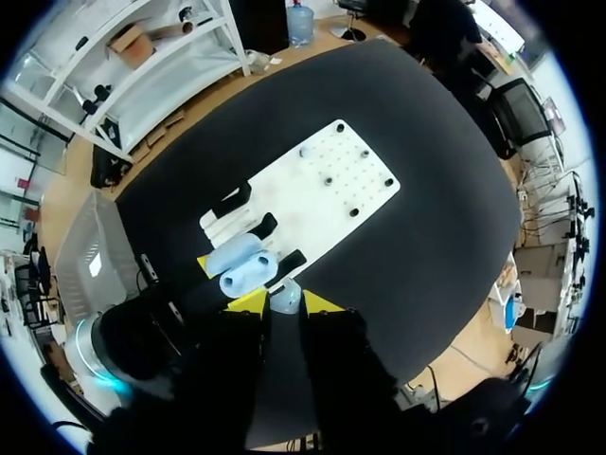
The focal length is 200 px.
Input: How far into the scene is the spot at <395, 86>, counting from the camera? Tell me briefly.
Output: Approximately 32.9 centimeters.
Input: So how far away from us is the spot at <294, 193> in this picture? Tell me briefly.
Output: The spot at <294, 193> sits about 29.8 centimeters away.
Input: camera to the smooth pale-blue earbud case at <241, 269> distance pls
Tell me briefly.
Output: About 14.7 centimeters from the camera.
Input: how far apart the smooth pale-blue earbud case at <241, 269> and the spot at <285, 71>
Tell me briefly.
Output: 41.0 centimeters or so.
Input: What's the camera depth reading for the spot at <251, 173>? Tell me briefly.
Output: 31.0 centimeters or so.
